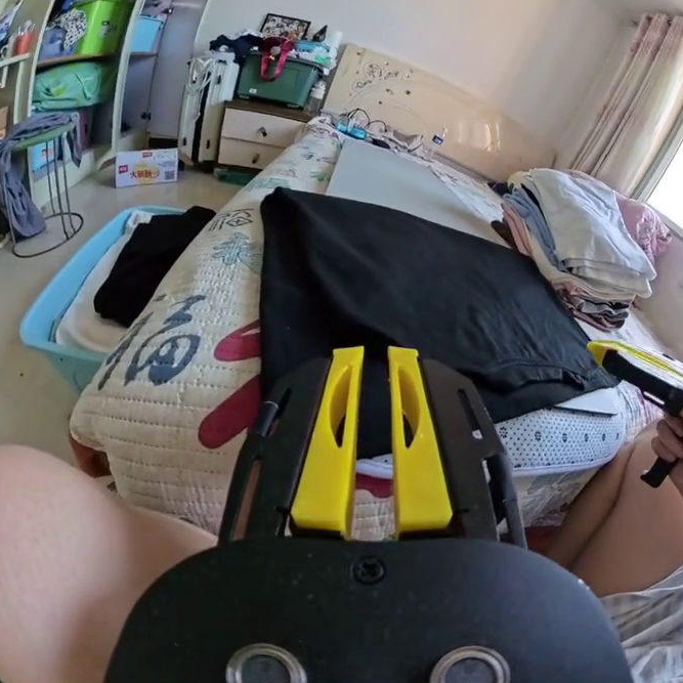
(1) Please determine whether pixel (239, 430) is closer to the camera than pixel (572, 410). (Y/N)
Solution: Y.
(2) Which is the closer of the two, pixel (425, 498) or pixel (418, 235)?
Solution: Pixel (425, 498).
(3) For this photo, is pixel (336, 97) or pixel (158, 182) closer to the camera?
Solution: Pixel (158, 182).
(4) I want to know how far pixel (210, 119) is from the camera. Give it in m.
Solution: About 1.413 m.
